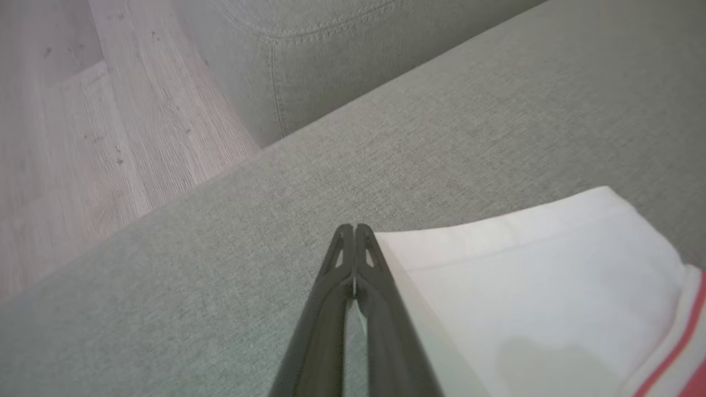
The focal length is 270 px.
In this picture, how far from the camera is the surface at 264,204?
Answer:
15.2 cm
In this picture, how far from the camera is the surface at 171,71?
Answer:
64.2 cm
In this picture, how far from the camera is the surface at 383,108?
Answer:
17.4 cm
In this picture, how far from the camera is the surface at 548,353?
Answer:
10.9 cm
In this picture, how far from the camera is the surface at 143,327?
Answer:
13.0 cm
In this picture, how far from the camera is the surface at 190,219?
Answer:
15.6 cm
